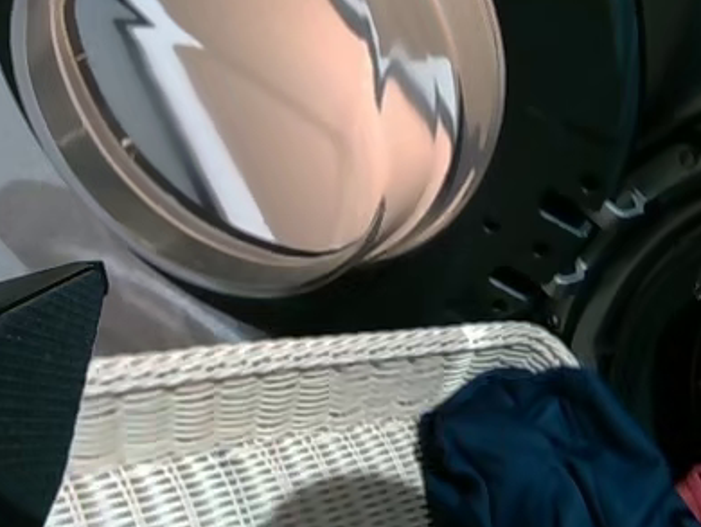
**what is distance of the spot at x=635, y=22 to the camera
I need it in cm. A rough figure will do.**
About 33cm.

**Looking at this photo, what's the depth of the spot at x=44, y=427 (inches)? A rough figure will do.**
About 4in.

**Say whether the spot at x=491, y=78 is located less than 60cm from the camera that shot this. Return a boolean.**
True

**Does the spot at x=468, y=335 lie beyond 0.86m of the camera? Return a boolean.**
False

